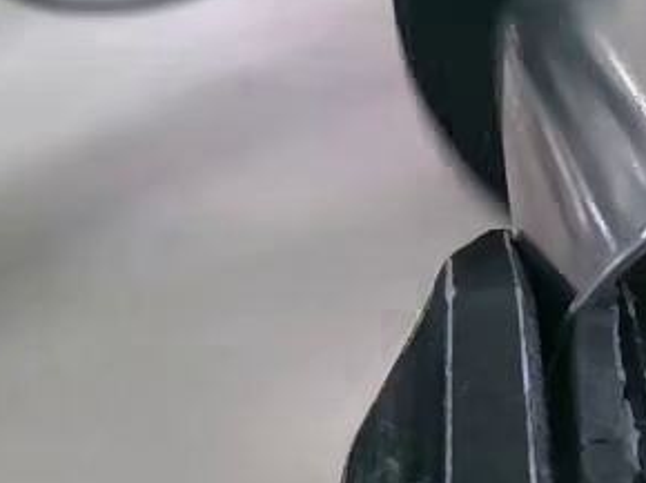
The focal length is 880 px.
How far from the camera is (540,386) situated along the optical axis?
0.065 meters

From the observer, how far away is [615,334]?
0.069 m

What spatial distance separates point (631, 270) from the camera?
74 mm

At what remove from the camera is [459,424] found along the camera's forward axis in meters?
0.062

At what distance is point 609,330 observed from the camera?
69mm

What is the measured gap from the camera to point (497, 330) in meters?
0.069

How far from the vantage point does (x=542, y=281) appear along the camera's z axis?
0.252 feet
